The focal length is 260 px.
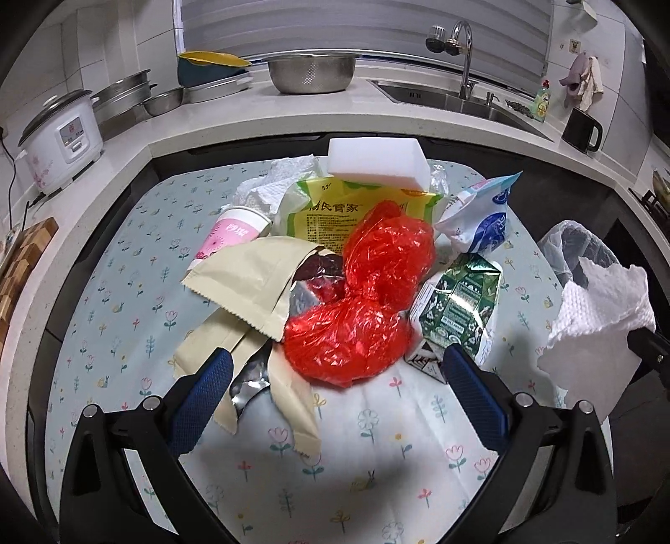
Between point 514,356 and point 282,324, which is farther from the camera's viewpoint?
point 514,356

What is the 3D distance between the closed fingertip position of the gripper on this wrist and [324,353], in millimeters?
35

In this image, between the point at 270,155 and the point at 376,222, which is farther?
the point at 270,155

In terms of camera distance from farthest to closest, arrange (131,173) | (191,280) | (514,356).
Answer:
(131,173) → (514,356) → (191,280)

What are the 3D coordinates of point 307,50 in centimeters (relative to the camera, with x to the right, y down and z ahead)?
(-10.9, -86.0, 72.4)

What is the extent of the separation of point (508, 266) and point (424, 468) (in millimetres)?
248

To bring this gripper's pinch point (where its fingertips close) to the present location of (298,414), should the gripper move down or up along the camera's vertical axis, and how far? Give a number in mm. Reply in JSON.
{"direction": "down", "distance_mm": 59}

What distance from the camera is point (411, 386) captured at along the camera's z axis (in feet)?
0.62

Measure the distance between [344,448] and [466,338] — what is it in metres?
0.13

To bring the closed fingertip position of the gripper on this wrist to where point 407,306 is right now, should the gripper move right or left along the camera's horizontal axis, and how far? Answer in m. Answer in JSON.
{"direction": "right", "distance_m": 0.052}

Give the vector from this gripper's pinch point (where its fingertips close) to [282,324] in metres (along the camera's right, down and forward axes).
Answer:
(-0.034, -0.001, 0.030)

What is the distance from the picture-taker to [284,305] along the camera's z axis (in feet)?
0.54

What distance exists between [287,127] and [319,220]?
1.015 ft

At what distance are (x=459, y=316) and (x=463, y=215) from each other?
0.285 ft

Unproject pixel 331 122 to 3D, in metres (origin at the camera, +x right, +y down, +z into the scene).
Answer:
(-0.009, -0.290, 0.441)

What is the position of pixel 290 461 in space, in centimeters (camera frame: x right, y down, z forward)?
(-3.4, 14.0, 15.1)

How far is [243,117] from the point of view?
0.44 metres

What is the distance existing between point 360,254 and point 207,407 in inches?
5.55

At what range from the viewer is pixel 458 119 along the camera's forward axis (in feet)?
1.54

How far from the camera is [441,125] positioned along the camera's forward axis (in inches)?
17.50

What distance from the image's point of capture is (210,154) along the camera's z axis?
0.46 metres

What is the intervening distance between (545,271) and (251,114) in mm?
594

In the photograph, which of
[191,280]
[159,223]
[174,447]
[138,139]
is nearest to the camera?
[174,447]

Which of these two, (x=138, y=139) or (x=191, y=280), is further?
(x=138, y=139)

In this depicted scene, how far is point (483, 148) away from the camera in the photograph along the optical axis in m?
0.48

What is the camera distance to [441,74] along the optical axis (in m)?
0.78

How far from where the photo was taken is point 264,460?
15.0 cm
